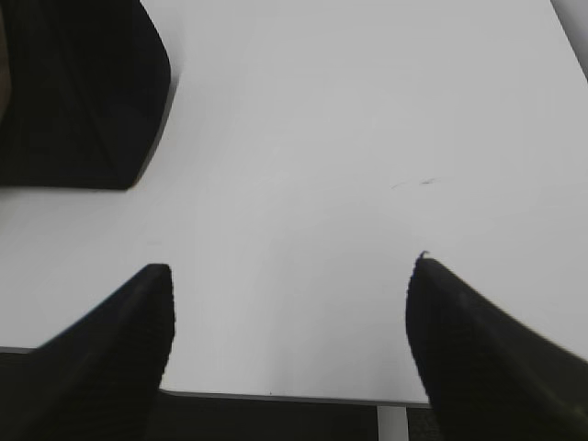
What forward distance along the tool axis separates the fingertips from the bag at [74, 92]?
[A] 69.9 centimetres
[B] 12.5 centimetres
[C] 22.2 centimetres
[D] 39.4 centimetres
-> [C]
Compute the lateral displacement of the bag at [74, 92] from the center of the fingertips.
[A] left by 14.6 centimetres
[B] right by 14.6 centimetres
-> [A]
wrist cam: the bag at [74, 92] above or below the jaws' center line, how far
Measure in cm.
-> Up by 1.3 centimetres
